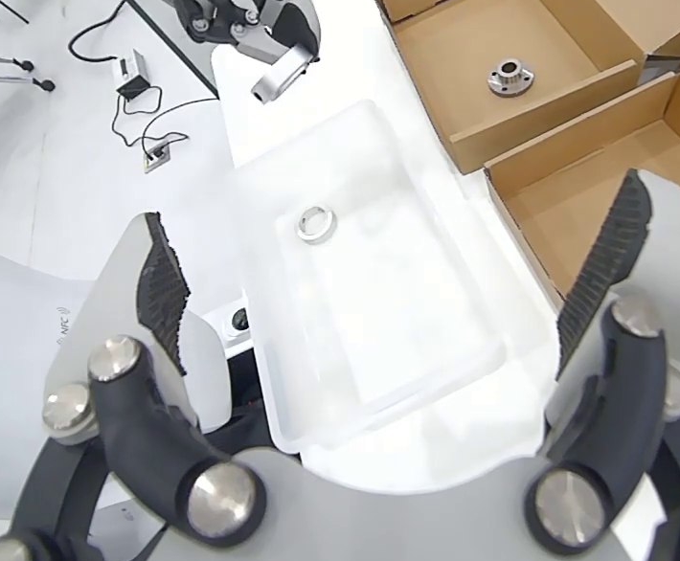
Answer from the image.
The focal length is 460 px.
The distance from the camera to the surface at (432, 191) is 20.4 inches.
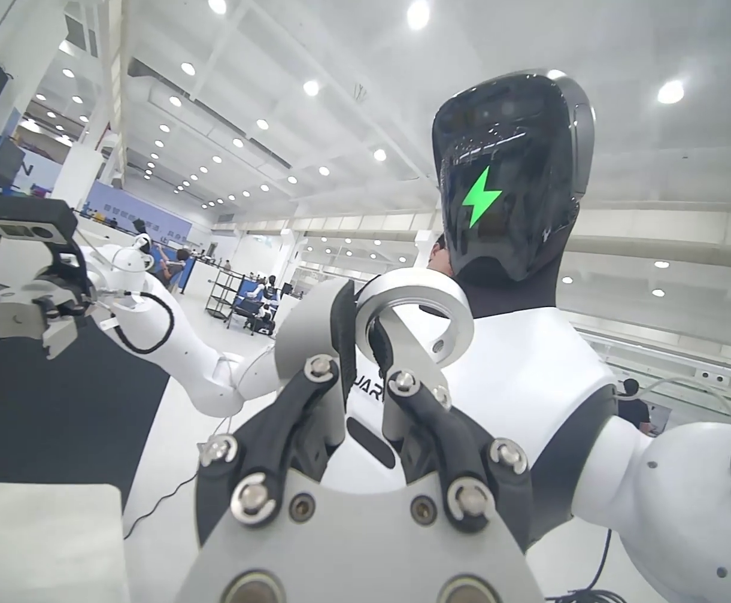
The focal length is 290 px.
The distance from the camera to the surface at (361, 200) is 299.2 inches.
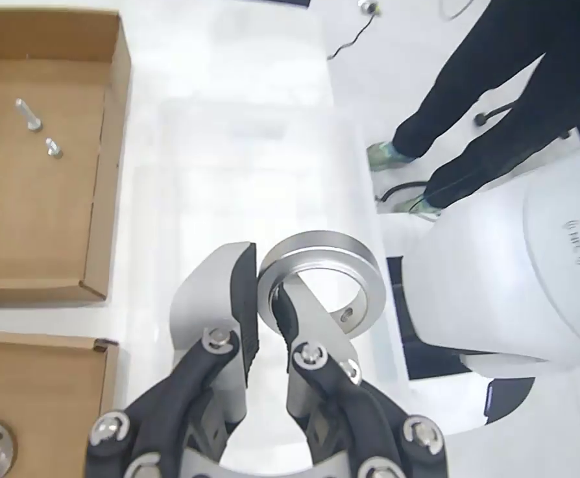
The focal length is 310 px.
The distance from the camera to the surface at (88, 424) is 9.8 inches.
